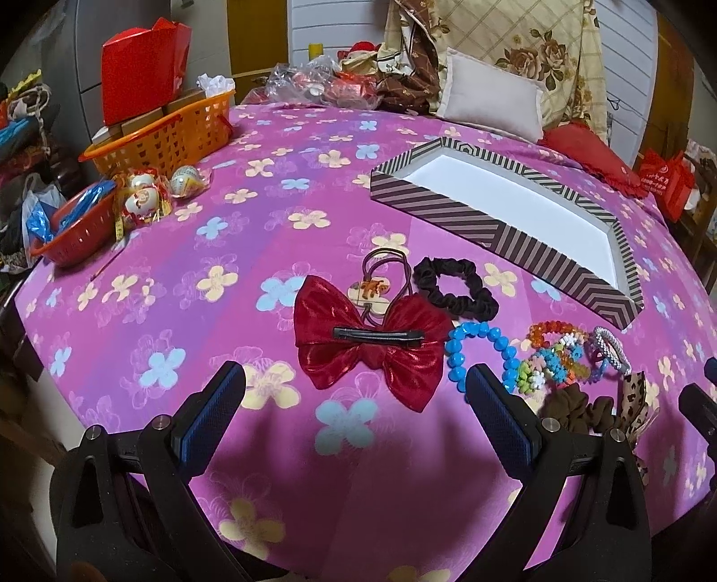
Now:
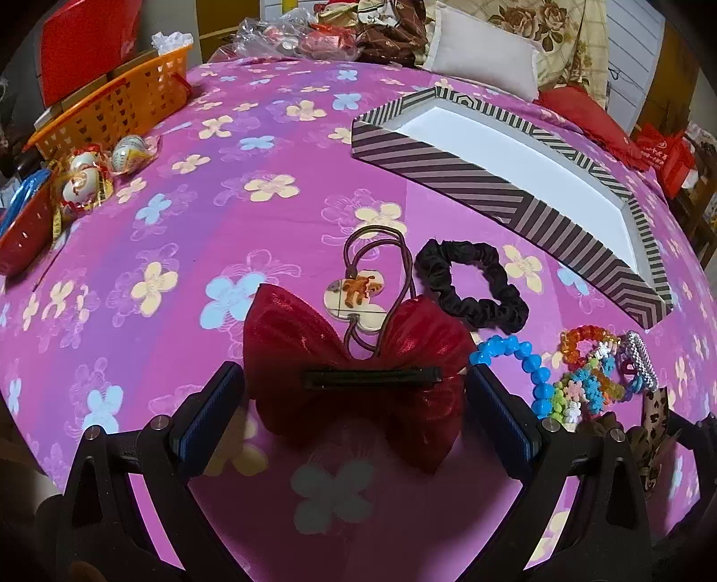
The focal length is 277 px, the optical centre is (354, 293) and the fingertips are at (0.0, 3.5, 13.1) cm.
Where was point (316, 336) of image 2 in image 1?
[343, 309]
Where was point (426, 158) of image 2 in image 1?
[427, 199]
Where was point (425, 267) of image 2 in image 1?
[418, 273]
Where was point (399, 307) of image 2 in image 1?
[399, 300]
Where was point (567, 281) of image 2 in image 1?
[540, 290]
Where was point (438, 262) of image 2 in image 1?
[427, 270]
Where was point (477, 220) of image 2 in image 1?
[465, 245]
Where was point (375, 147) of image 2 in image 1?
[388, 191]
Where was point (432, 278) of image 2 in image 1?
[422, 280]
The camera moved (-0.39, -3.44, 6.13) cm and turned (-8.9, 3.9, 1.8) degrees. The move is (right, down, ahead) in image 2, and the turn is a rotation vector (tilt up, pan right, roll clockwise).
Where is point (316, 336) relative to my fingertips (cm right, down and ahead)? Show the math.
Same point in image 1: (343, 309)
Lens distortion: small
Without the rotation = (343, 309) rotated by (8.9, -3.9, -1.8) degrees = (324, 266)
Shift in y = 266 - 336 = -70 px
Pixels from centre = 266 - 293 = -27 px
Depth = (focal length · move down - pixels from centre · move ahead) / shift = (277 · (-3.44) - (-27) · 6.13) / (-70) = (-952.88 - (-165.51)) / (-70) = -787.37 / (-70) = 11.2 cm
Right of the camera = (x - centre x) · depth / focal length = (316 - 354) · 11.2 / 277 = -1.5 cm
Down from the camera = (y - centre y) · depth / focal length = (336 - 293) · 11.2 / 277 = 1.7 cm
Offset = (right, down, depth) - fingertips = (-1.5, 1.7, 11.2) - (0.0, 3.5, 13.1) = (-1.5, -1.8, -1.9) cm
Between the fingers? no
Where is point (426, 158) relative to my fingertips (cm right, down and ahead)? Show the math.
Same point in image 1: (427, 199)
Lens distortion: too large to triangulate
Depth by eye ≈ 18.7 cm
Right of the camera ≈ 5.4 cm
Down from the camera ≈ -10.2 cm
Offset = (right, down, depth) - fingertips = (5.4, -10.2, 18.7) - (0.0, 3.5, 13.1) = (5.4, -13.7, 5.6) cm
Between the fingers? no
